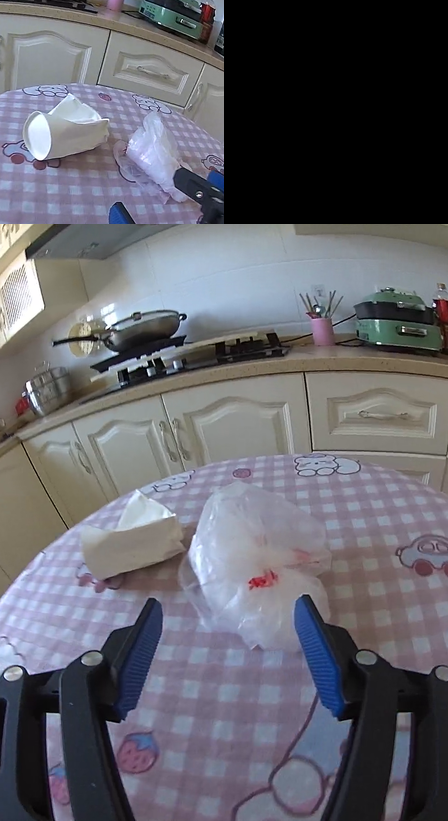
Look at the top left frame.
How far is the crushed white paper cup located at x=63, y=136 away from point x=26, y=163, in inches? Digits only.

2.1

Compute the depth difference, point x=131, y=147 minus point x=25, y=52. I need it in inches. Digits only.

-19.9

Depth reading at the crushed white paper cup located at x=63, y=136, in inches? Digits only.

8.9

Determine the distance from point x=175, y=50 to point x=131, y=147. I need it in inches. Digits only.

26.7

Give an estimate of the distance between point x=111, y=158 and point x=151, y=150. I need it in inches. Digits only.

2.5

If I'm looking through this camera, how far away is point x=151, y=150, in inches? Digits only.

9.6

